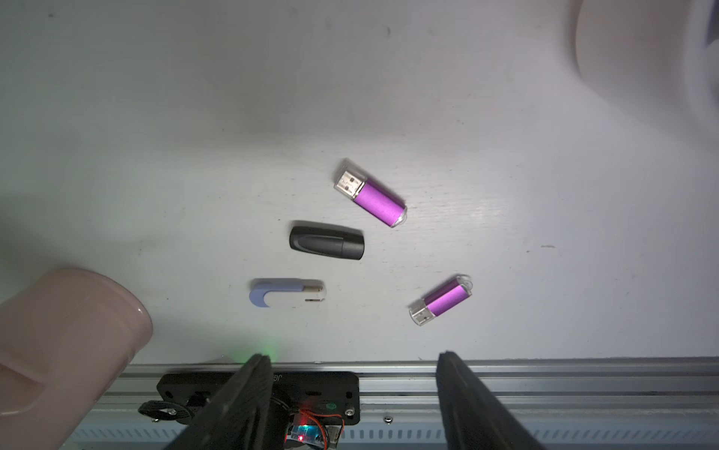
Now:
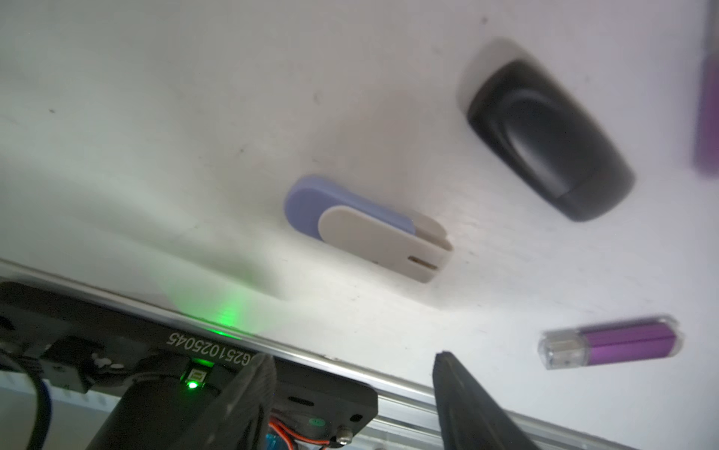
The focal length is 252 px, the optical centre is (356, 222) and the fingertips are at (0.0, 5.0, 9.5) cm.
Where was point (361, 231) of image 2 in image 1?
[282, 297]
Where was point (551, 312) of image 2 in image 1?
[400, 295]
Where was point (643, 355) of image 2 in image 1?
[458, 298]
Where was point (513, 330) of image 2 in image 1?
[391, 311]
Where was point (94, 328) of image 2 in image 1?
[204, 384]
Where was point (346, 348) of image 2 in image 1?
[322, 353]
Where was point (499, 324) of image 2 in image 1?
[382, 311]
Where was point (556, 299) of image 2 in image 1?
[395, 288]
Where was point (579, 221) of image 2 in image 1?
[360, 259]
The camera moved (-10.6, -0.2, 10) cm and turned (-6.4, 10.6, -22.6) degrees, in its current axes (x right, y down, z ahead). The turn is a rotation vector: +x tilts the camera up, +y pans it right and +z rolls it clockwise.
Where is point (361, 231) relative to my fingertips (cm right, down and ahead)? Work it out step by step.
Same point in image 1: (282, 297)
Lens distortion: small
Without the rotation = (282, 297) rotated by (6.4, -10.6, 22.6) degrees = (211, 227)
Disparity in x = 211 - 361 = -150 px
Pixels from centre = 211 - 356 = -145 px
Depth = (focal length * move right - pixels from centre * move ahead) / disparity = (252 * (-10.6) - (-145) * 10) / (-150) = (-2671.2 - (-1450)) / (-150) = -1221.2 / (-150) = 8.1 cm
Right of the camera = (x - centre x) * depth / focal length = (361 - 356) * 8.1 / 252 = 0.2 cm
Down from the camera = (y - centre y) * depth / focal length = (231 - 222) * 8.1 / 252 = 0.3 cm
Offset = (right, down, depth) - fingertips = (0.2, 0.3, 8.1) - (0.0, 5.0, 9.5) = (0.2, -4.7, -1.4) cm
Would the fingertips close on that exact spot? no
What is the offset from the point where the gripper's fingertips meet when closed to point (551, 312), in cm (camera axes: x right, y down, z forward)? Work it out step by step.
Same point in image 1: (400, 295)
Lens distortion: small
Without the rotation = (400, 295) rotated by (6.4, -10.6, 22.6) degrees = (329, 268)
Disparity in x = 329 - 551 = -222 px
Pixels from centre = 329 - 356 = -27 px
Depth = (focal length * move right - pixels from centre * move ahead) / disparity = (252 * (-10.6) - (-27) * 10) / (-222) = (-2671.2 - (-270)) / (-222) = -2401.2 / (-222) = 10.8 cm
Right of the camera ~ 8.4 cm
Down from the camera ~ 3.6 cm
Offset = (right, down, depth) - fingertips = (8.4, 3.6, 10.8) - (0.0, 5.0, 9.5) = (8.4, -1.4, 1.3) cm
Would the fingertips close on that exact spot? no
